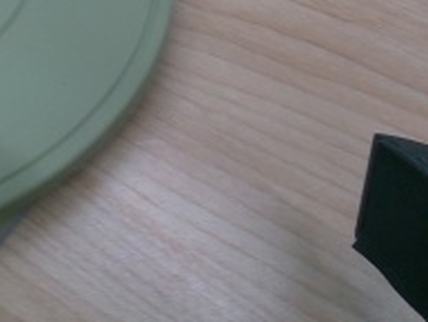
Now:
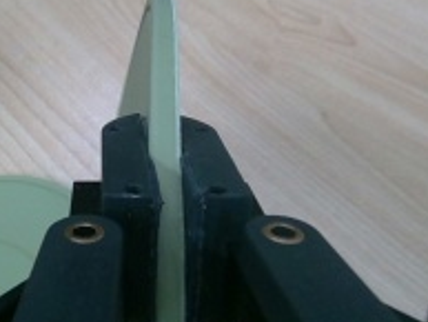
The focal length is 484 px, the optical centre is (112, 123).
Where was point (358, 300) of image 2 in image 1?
on the gripper
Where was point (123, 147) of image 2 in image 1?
on the gripper
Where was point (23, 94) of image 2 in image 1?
out of view
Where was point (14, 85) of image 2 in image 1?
out of view
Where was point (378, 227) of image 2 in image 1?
out of view
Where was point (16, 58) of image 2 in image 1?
out of view
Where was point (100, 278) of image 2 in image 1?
on the gripper
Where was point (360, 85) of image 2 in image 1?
out of view
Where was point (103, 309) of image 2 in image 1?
on the gripper
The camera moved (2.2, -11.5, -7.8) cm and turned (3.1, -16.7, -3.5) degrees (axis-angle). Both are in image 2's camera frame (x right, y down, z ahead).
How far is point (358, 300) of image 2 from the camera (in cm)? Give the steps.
In image 1: it moves with the camera, so can't triangulate
Depth by eye ≈ 5.6 cm
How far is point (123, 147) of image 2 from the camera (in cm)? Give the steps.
In image 1: it moves with the camera, so can't triangulate
Depth by eye ≈ 9.4 cm
